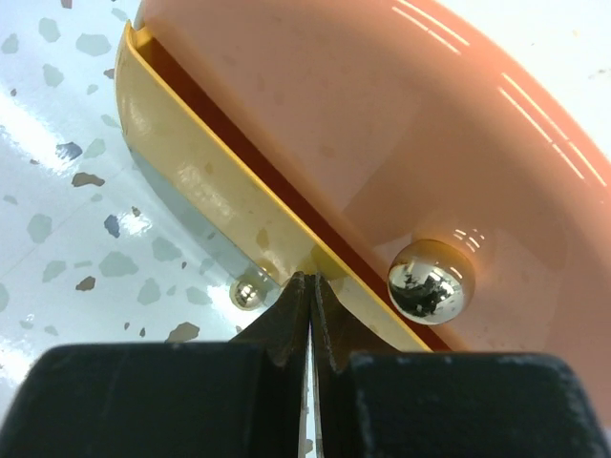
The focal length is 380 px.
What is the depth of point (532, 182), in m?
0.081
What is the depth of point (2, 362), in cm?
23.4
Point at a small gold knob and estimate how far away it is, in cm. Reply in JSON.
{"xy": [431, 277], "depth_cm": 9.7}
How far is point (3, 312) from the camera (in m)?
0.235
